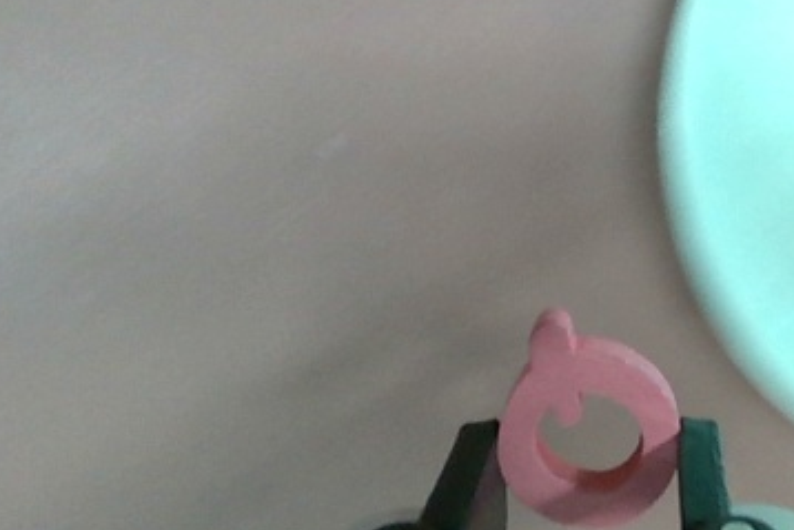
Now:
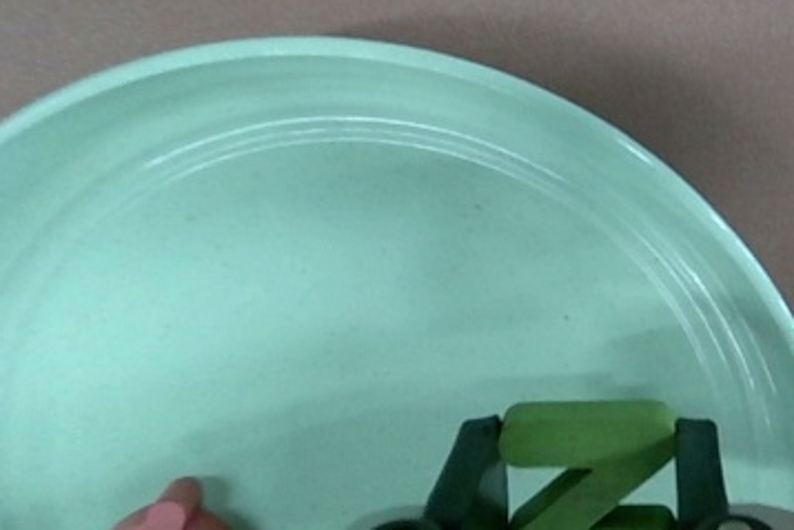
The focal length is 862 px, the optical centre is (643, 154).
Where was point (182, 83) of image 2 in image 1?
out of view
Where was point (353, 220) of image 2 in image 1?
out of view
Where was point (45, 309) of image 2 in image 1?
out of view
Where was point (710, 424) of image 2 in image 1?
on the gripper
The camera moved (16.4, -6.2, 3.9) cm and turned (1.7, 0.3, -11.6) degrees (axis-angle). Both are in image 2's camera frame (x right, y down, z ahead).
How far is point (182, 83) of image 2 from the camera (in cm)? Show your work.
In image 1: out of view, so can't triangulate
Estimated depth ≈ 15.3 cm
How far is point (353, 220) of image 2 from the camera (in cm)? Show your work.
In image 1: out of view, so can't triangulate
Estimated depth ≈ 17.3 cm
